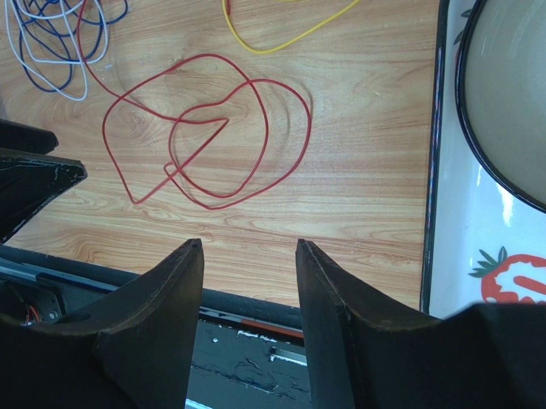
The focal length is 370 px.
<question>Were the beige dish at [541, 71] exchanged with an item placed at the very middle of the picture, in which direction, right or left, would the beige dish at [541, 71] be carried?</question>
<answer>left</answer>
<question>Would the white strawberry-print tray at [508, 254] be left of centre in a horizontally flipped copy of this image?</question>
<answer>yes</answer>
